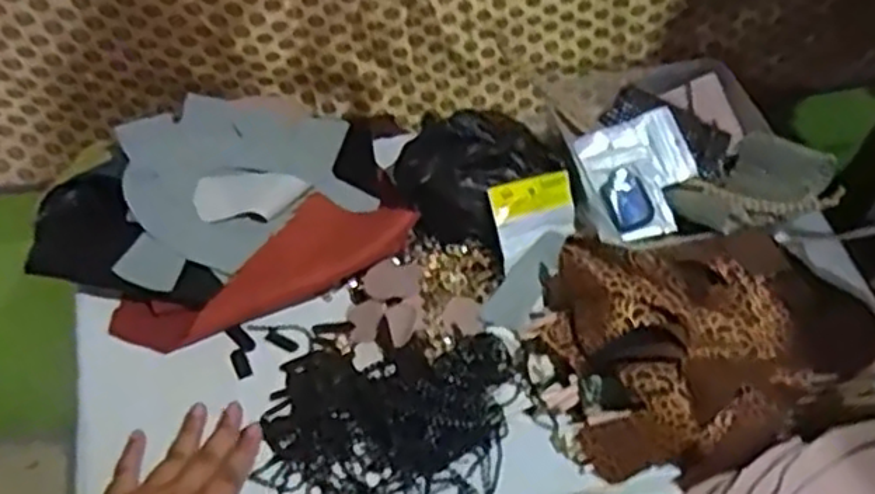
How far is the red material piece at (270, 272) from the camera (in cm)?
69.7
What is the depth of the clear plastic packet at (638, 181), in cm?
74.1
